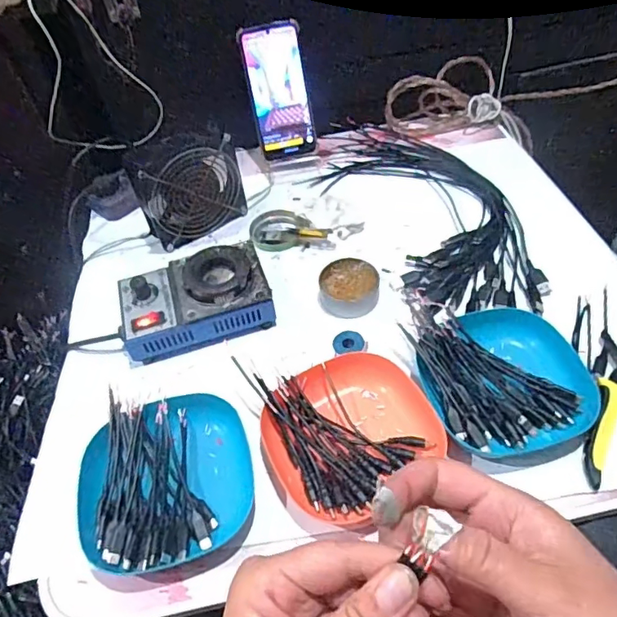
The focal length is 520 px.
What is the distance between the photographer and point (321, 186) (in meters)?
0.693

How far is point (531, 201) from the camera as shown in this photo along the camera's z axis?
0.630 metres

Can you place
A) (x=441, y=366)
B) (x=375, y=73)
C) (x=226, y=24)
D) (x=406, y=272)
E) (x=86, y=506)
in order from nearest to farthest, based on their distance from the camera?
(x=86, y=506) → (x=441, y=366) → (x=406, y=272) → (x=226, y=24) → (x=375, y=73)

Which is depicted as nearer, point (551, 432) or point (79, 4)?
point (551, 432)

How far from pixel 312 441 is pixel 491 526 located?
0.225m

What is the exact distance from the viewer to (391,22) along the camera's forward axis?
71.4 centimetres

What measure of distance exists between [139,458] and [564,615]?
34.3cm

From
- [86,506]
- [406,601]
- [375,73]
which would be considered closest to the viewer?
[406,601]

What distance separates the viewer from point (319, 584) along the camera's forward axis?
0.723 ft

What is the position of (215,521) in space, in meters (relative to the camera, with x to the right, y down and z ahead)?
(-0.074, 0.170, 0.420)

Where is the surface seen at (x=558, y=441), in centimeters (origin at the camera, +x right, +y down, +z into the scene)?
(20.7, 11.1, 43.1)

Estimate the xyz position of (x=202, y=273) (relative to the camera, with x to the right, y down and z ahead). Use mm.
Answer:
(-109, -36, 541)

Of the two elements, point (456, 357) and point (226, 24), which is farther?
point (226, 24)

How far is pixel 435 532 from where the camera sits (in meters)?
0.215

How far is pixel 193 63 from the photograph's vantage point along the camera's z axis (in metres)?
0.671

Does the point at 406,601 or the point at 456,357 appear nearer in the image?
the point at 406,601

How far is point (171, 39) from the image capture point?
64.8 cm

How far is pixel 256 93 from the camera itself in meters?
0.674

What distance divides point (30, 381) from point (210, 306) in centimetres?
42.5

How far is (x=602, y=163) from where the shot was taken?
3.380 ft

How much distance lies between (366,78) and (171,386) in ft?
1.684

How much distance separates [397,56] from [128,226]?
0.438 meters

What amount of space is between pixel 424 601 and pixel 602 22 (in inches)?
34.77
